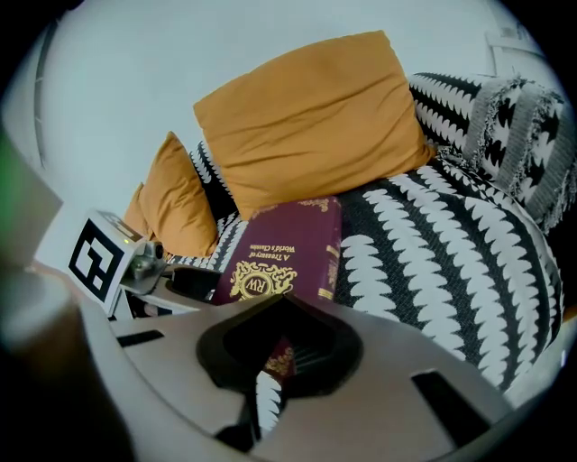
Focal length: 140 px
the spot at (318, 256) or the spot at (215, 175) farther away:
the spot at (215, 175)
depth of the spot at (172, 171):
11 inches
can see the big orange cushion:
yes
